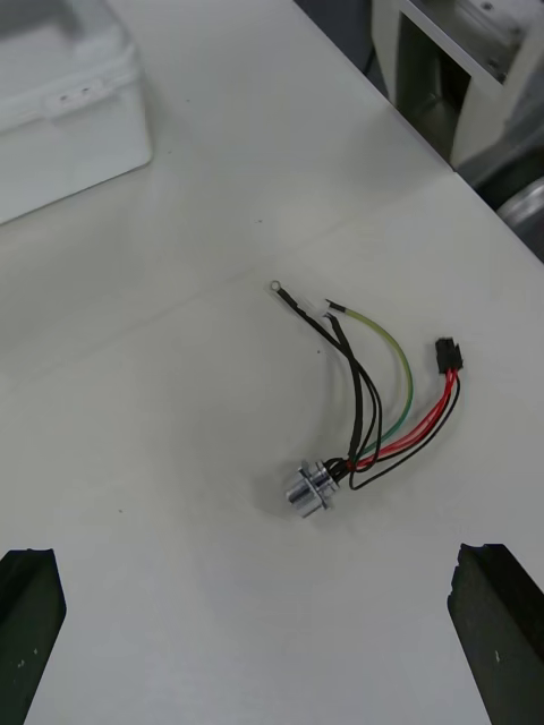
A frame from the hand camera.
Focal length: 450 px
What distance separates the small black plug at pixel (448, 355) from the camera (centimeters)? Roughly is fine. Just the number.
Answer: 34
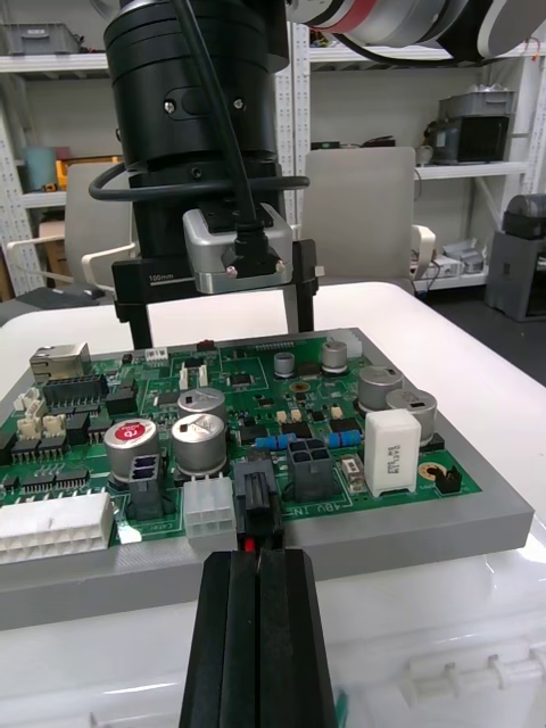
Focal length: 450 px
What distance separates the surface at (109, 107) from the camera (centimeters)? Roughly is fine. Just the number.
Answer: 237
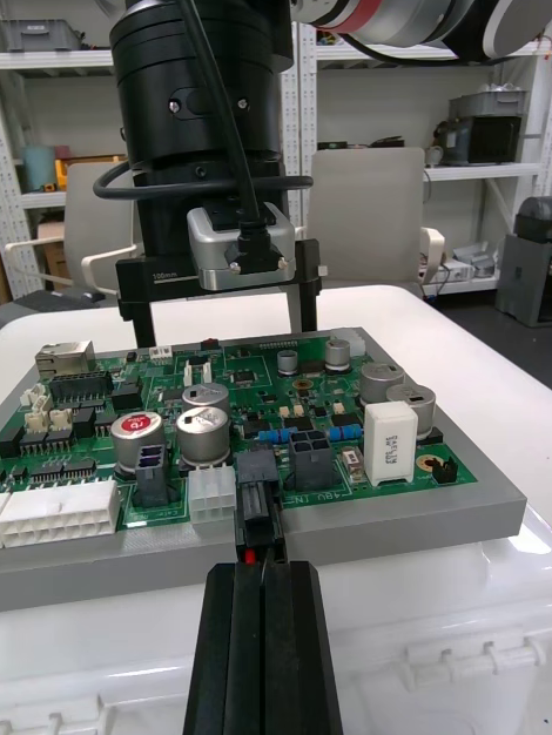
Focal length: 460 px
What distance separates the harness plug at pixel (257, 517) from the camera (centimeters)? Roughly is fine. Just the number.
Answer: 12
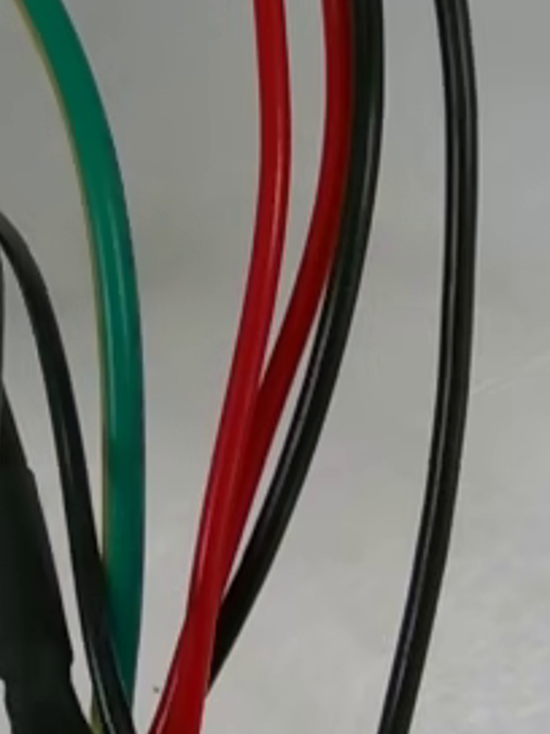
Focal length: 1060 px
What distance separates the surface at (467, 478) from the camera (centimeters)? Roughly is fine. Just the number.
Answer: 22
